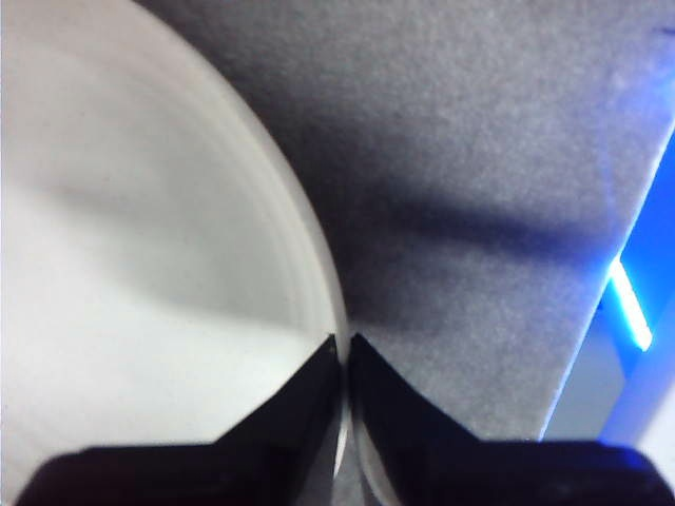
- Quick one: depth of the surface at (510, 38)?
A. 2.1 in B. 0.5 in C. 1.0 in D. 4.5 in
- D
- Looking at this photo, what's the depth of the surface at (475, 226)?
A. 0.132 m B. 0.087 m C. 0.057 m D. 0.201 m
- A
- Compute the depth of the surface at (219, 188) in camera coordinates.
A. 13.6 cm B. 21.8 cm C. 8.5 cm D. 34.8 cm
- A
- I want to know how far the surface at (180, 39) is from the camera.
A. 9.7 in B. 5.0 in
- B
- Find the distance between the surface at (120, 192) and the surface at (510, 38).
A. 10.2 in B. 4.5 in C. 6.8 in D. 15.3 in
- B
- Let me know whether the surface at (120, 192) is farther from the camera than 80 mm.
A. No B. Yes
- B
